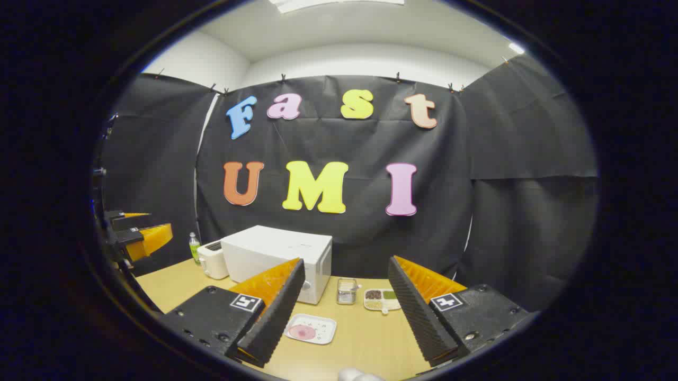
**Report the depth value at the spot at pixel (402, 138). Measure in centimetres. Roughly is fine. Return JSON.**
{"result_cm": 83}

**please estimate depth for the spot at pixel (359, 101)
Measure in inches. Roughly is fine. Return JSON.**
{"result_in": 34}

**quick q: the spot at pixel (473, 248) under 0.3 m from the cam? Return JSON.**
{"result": false}

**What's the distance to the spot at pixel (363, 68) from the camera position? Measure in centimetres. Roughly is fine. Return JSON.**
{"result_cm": 83}

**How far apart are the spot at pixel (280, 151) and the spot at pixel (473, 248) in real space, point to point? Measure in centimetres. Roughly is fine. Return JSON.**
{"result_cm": 130}

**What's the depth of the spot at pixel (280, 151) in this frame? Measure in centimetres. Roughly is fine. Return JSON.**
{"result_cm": 90}

